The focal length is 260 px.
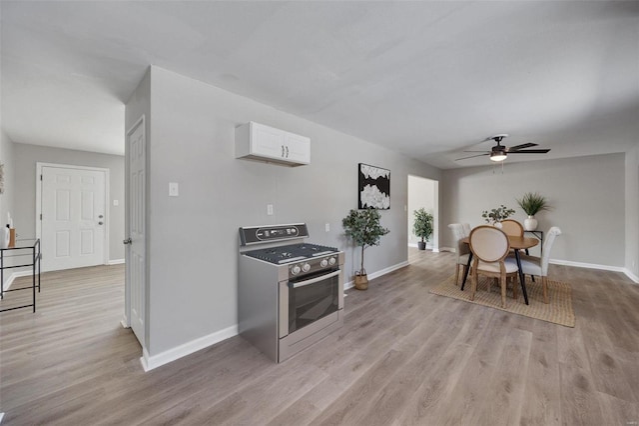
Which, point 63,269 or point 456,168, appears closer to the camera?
point 63,269

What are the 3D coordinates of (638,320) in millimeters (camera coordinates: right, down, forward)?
(3521, 1185, 2836)

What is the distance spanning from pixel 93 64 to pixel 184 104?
0.66 meters

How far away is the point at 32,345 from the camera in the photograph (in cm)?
230

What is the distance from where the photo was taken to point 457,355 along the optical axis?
221cm

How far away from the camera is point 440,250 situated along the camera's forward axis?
7238mm

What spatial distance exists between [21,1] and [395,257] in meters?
5.27

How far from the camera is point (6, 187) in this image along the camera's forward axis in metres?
3.82

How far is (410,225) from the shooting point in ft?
26.4

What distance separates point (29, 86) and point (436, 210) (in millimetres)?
7821

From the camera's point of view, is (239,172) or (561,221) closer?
(239,172)

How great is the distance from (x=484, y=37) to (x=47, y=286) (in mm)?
6089

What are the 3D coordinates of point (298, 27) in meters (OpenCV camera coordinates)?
(-0.13, -1.16, 1.61)

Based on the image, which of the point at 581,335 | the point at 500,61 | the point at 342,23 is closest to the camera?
the point at 342,23

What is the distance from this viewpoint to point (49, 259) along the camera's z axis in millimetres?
4695

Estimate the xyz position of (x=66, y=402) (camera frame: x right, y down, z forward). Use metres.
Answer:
(-1.64, 1.22, 1.66)

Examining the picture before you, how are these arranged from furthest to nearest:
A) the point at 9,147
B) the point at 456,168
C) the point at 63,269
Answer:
1. the point at 456,168
2. the point at 63,269
3. the point at 9,147

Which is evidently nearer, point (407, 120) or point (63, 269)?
point (407, 120)

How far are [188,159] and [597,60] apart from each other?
10.9 feet

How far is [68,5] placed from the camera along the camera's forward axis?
1.42 m

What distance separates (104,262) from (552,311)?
758 centimetres

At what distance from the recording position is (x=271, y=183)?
9.45 feet

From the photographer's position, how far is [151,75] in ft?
6.64
